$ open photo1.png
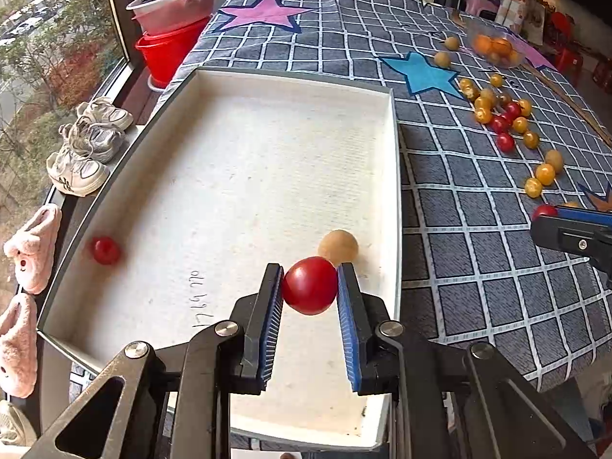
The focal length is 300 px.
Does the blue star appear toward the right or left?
right
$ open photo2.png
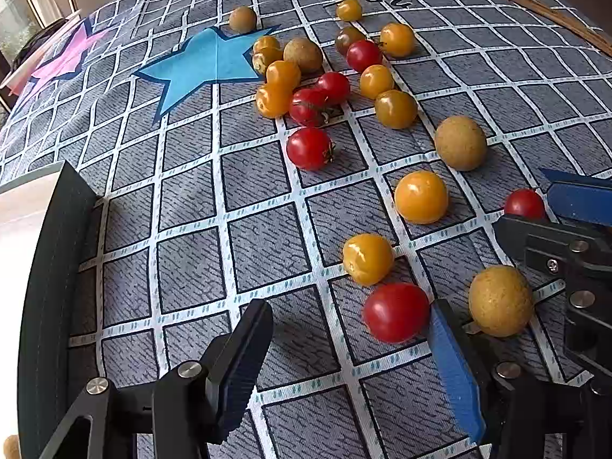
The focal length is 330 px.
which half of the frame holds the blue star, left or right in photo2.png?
left
